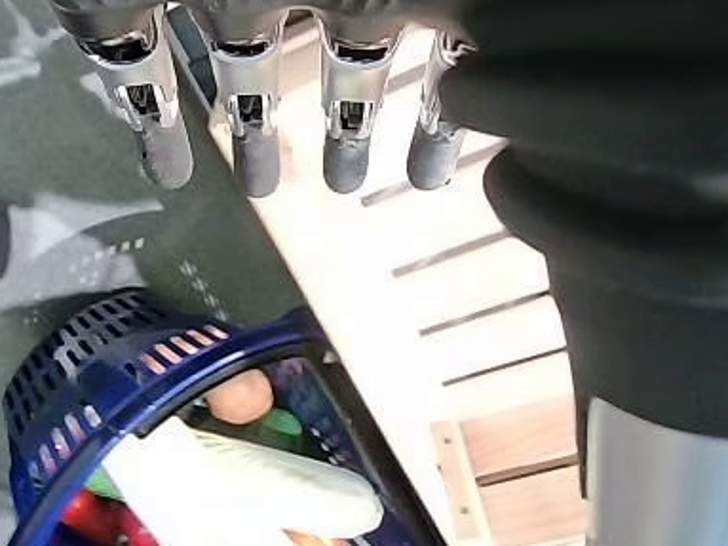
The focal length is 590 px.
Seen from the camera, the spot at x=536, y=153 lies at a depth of 6.7 cm.
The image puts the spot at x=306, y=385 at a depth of 62.5 cm.
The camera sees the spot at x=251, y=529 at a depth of 50.2 cm.
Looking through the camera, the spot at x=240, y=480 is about 51.6 cm away.
